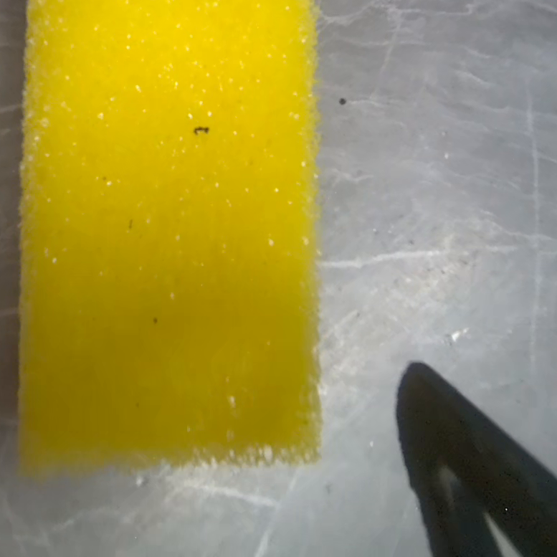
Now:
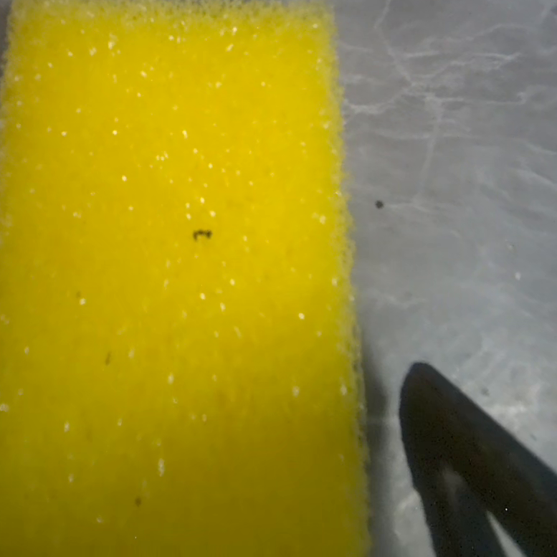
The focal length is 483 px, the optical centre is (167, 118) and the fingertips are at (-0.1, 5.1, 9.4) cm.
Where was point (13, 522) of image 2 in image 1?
[66, 336]
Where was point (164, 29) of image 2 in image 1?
out of view
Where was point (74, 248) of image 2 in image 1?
[99, 142]
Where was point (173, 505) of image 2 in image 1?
[181, 321]
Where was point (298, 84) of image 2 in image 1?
[282, 4]
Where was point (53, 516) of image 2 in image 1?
[95, 332]
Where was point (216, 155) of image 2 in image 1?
[212, 66]
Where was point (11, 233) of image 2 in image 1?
[47, 132]
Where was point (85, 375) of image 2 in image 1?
[113, 237]
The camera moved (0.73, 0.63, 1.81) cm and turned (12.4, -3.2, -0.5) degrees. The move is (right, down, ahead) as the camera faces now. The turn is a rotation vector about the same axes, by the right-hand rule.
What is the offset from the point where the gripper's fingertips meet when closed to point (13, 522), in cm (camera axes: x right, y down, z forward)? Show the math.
Same point in image 1: (66, 336)
Lens distortion: small
With the camera's turn undone = (66, 336) rotated by (-12.4, 3.2, 0.5) degrees = (80, 473)
Shift in x = 80 − 13 = 67 px
Pixels from centre = 80 − 167 = -87 px
Depth = (focal length × move right − pixels from centre × move ahead) ÷ shift = (483 × 0.73 − (-87) × 1.81) ÷ 67 = (352.59 − (-157.47)) ÷ 67 = 510.06 ÷ 67 = 7.6 cm
Right of the camera ≈ -2.4 cm
Down from the camera ≈ 6.0 cm
From the fingertips = (right, down, depth) − fingertips = (-2.4, 6.0, 7.6) − (-0.1, 5.1, 9.4) = (-2.3, 0.9, -1.8) cm
Would closing now pinch that exact spot? maybe
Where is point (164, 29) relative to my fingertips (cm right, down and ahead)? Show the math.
Same point in image 1: out of view, so can't triangulate
Depth by eye ≈ 9.9 cm
Right of the camera = (x − centre x) × depth ÷ focal length = (164 − 167) × 9.9 ÷ 483 = -0.1 cm
Down from the camera = (y − centre y) × depth ÷ focal length = (29 − 118) × 9.9 ÷ 483 = -1.8 cm
From the fingertips = (right, down, depth) − fingertips = (-0.1, -1.8, 9.9) − (-0.1, 5.1, 9.4) = (0.0, -6.9, 0.5) cm
Would closing now pinch that exact spot? no
